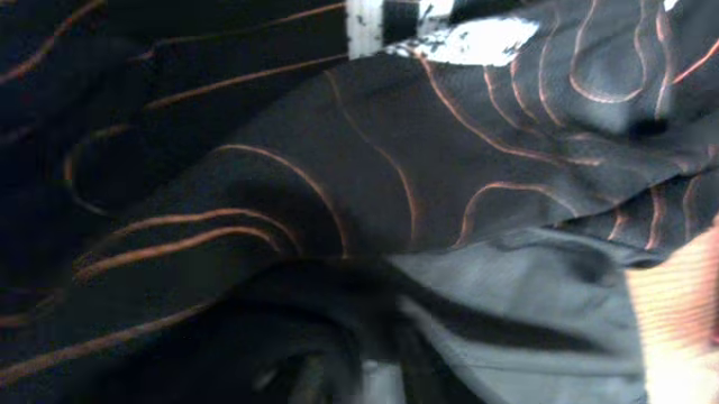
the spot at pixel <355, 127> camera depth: 11 centimeters
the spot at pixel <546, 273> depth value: 16 centimeters
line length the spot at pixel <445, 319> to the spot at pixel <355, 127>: 8 centimeters
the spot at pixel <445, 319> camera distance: 14 centimeters
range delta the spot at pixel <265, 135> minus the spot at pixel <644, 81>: -7 centimeters
